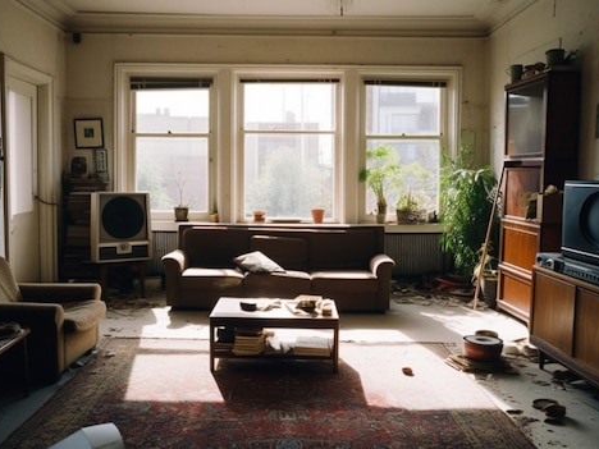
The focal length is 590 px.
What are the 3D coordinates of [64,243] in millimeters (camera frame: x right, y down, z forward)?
(-2635, 215, 6615)

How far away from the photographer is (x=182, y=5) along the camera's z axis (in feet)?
20.6

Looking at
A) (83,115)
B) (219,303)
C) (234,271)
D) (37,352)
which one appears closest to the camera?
(37,352)

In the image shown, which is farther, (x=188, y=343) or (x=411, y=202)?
(x=411, y=202)

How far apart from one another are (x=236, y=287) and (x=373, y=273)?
52.3 inches

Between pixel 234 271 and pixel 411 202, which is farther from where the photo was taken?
pixel 411 202

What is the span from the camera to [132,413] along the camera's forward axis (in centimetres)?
323

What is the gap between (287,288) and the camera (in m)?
5.54

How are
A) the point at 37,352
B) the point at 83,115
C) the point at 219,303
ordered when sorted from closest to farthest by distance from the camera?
the point at 37,352
the point at 219,303
the point at 83,115

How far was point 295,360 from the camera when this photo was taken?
13.5 ft

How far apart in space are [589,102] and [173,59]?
14.6ft

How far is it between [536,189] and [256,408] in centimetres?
321

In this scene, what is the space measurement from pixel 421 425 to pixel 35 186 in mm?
4864

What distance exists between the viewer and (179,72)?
689 centimetres

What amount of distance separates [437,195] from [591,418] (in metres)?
4.10

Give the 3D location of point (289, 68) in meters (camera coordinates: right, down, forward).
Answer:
(-0.11, -1.82, 6.86)

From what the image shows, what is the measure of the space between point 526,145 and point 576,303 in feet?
7.08

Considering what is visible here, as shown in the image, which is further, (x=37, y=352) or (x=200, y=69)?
(x=200, y=69)

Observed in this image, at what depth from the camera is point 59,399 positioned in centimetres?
343

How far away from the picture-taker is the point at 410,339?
4748 millimetres

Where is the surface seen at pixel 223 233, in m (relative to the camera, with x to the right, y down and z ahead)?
(-0.80, 0.09, 6.22)

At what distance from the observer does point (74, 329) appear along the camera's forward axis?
12.5 feet

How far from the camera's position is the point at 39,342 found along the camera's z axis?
144 inches
